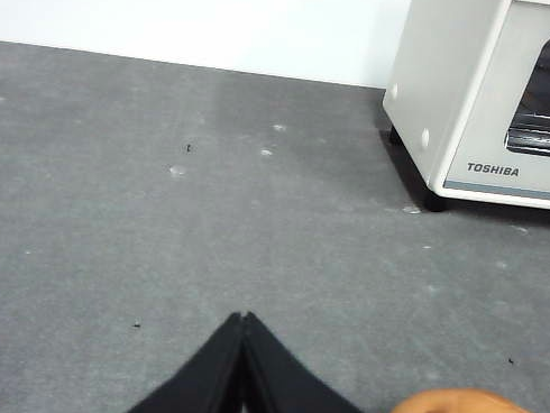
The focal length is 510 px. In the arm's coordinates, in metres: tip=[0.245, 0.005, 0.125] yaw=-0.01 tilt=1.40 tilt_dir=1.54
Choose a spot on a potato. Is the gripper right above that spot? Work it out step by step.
Potato: pixel (480, 412)
Going straight down, the gripper lands: below the picture
Error right in the picture ≈ 0.103 m
Error up in the picture ≈ 0.046 m
Picture right, in the arm's axes = (cos(yaw), sin(yaw)) = (cos(-0.01), sin(-0.01)) = (1.000, -0.010)
Picture up, in the arm's axes = (-sin(yaw), cos(yaw)) = (0.010, 1.000)
Move = error right × picture right + error up × picture up = 0.103 × (1.000, -0.010) + 0.046 × (0.010, 1.000) = (0.103, 0.045) m
New position = tip + move = (0.245, 0.005) + (0.103, 0.045) = (0.348, 0.050) m
Length of the move = √(0.103² + 0.045²) = 0.112 m
Lined up (within 0.02 m)? 0.112 ≥ 0.02, so no
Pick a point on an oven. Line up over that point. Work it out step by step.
Oven: pixel (469, 82)
Going straight down, the gripper lands: below the picture
Error right in the picture ≈ 0.163 m
Error up in the picture ≈ 0.279 m
Picture right, in the arm's axes = (cos(yaw), sin(yaw)) = (cos(-0.01), sin(-0.01)) = (1.000, -0.010)
Picture up, in the arm's axes = (-sin(yaw), cos(yaw)) = (0.010, 1.000)
Move = error right × picture right + error up × picture up = 0.163 × (1.000, -0.010) + 0.279 × (0.010, 1.000) = (0.166, 0.277) m
New position = tip + move = (0.245, 0.005) + (0.166, 0.277) = (0.411, 0.282) m
Length of the move = √(0.166² + 0.277²) = 0.323 m
Lined up before the move (within 0.02 m)? 0.323 ≥ 0.02, so no
